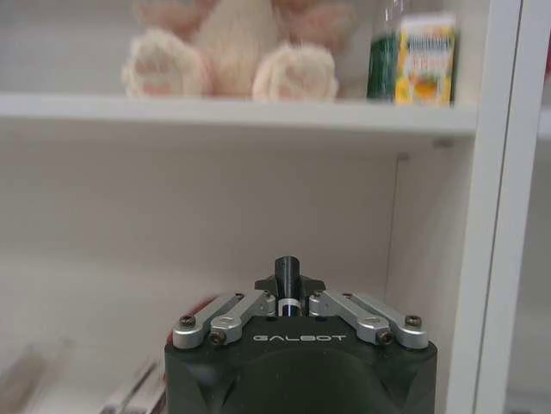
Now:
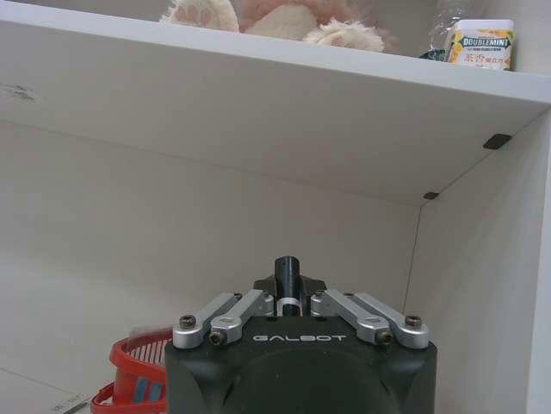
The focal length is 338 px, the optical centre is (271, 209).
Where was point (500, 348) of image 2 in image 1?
[441, 318]
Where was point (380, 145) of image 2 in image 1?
[347, 145]
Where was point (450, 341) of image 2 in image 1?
[417, 296]
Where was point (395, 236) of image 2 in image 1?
[376, 190]
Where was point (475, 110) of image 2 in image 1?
[417, 136]
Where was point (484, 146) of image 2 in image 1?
[433, 143]
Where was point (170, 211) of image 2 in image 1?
[175, 202]
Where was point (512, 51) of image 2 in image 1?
[456, 46]
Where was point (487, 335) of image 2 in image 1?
[436, 304]
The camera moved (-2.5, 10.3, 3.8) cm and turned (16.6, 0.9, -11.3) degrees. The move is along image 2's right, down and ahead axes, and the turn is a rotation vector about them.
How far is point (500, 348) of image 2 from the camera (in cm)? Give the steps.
Match in image 1: (441, 318)
Lens distortion: small
With the camera's turn undone = (441, 318) rotated by (-16.6, -0.9, 11.3) degrees = (424, 478)
Shift in y = 478 - 348 = 130 px
Pixels from centre = 478 - 209 = 269 px
Depth = (focal length * move down - pixels from centre * move ahead) / shift = (338 * 10.3 - 269 * 3.8) / 130 = (3481.4 - 1022.2) / 130 = 2459.2 / 130 = 18.9 cm
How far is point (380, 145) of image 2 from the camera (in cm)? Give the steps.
Match in image 1: (347, 145)
Lens distortion: small
With the camera's turn undone = (347, 145) rotated by (-16.6, -0.9, 11.3) degrees = (342, 259)
Shift in y = 259 - 145 = 114 px
Pixels from centre = 259 - 209 = 50 px
Depth = (focal length * move down - pixels from centre * move ahead) / shift = (338 * 10.3 - 50 * 3.8) / 114 = (3481.4 - 190) / 114 = 3291.4 / 114 = 28.9 cm
